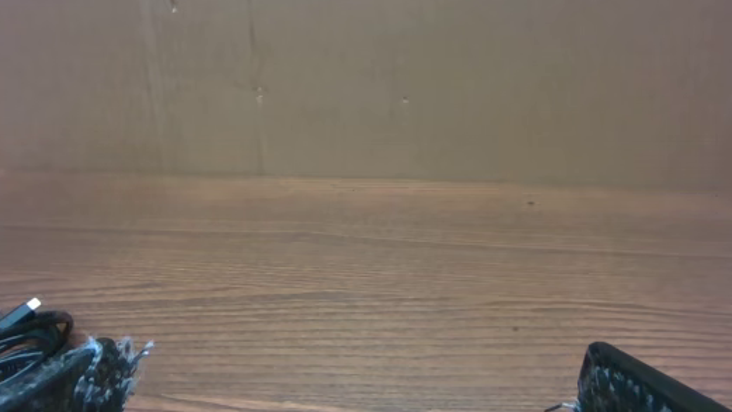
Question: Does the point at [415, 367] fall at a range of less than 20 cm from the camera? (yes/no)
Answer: no

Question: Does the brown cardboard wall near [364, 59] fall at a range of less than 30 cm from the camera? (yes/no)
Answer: no

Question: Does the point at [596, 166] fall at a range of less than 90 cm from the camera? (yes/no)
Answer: yes

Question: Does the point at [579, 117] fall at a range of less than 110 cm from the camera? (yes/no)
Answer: yes

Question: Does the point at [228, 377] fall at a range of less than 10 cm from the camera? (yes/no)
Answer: no

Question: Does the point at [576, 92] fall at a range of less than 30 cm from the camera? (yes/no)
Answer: no

